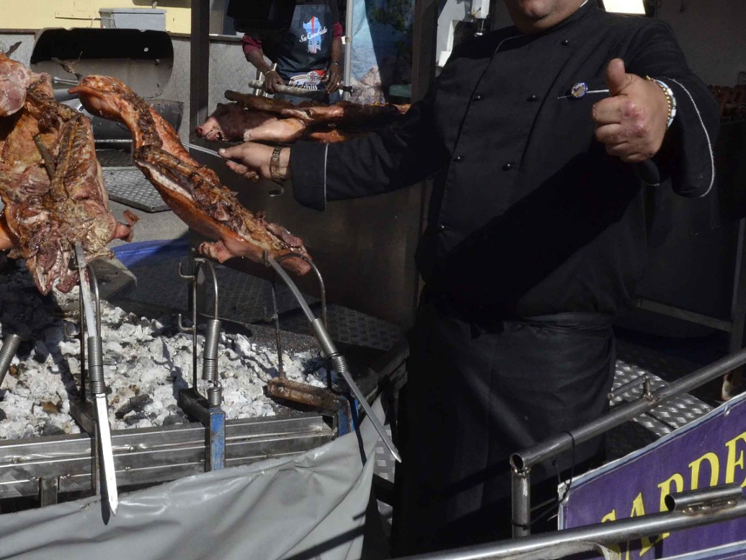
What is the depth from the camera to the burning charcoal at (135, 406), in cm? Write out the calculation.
Edge pixels: (114, 414), (151, 398)
Real size parallel to the image plane: about 14.0 cm
Apparent size = sqrt((151 - 114)^2 + (414 - 398)^2) = 40 px
Focal length: about 910 px
Distance = focal length * real size / apparent size = 910 * 14.0 / 40 = 318.5 cm
